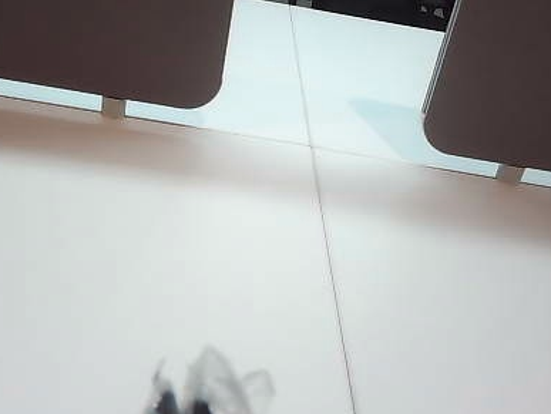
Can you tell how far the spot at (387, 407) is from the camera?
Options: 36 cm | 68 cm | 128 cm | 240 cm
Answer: 36 cm
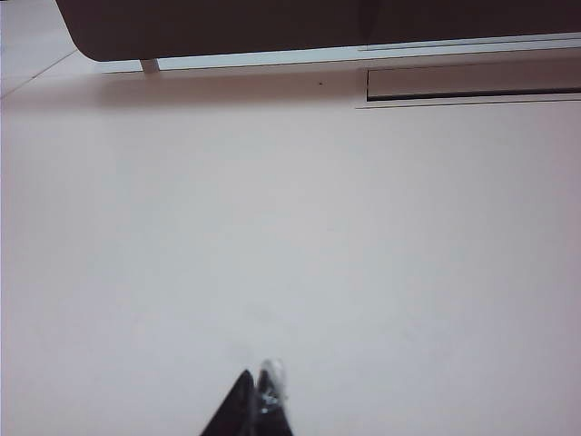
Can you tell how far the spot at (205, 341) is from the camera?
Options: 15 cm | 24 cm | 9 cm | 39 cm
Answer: 24 cm
